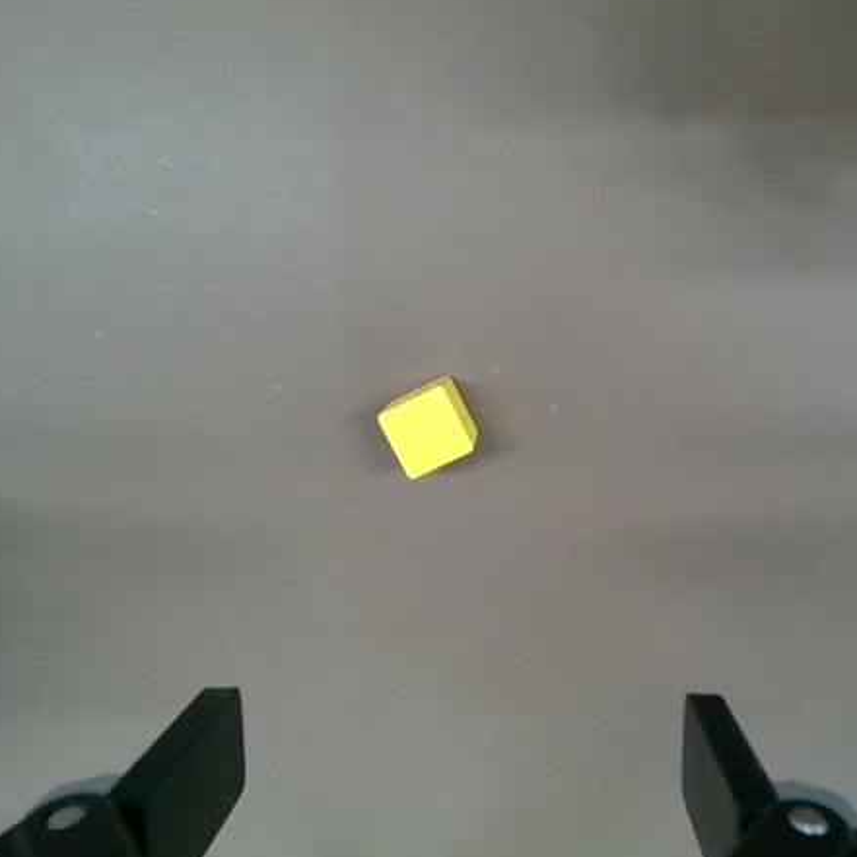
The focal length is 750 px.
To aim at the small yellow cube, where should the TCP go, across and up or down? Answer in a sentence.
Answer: Getting the TCP in line with the small yellow cube takes 1.9 inches left and 1.2 inches up.
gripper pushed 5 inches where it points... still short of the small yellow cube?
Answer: Yep.
